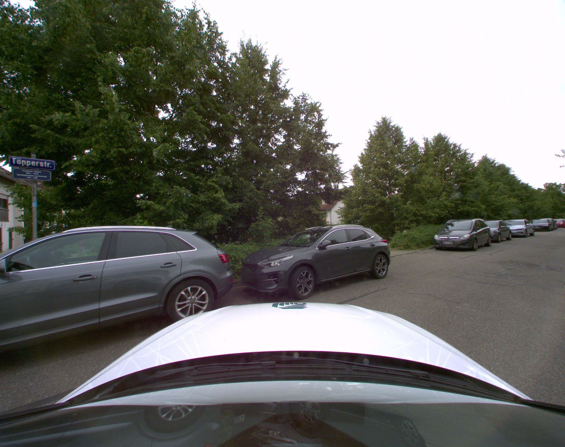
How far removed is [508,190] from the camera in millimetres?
28389

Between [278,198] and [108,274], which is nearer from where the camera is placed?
[108,274]

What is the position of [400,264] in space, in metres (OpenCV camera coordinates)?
(4.17, 1.51, 7.72)

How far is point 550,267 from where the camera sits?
6.69m

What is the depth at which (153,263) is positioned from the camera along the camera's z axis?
310 cm

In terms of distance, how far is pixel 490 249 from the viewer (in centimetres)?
1051

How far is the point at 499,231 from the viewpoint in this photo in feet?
44.8

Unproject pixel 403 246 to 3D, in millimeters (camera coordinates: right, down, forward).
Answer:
(6834, 1386, 12307)

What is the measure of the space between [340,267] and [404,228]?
1253 cm

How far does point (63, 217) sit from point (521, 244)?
75.7 ft

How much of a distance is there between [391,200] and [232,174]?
1182cm

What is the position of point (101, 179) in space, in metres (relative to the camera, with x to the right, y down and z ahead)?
(-6.60, -1.49, 7.55)

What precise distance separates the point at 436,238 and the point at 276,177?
9.12 metres

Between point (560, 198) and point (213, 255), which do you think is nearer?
point (213, 255)

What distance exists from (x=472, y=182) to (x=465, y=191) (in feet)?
3.02

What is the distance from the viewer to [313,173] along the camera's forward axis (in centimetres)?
872

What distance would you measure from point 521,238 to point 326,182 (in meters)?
16.7

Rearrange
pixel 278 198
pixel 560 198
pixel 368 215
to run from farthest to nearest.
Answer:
pixel 560 198 > pixel 368 215 > pixel 278 198

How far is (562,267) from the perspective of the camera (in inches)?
262

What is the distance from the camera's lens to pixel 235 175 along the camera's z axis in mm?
8134

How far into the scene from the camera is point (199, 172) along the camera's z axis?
8.67m

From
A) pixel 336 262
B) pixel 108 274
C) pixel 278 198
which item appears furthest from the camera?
pixel 278 198

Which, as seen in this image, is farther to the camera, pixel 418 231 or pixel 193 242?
pixel 418 231
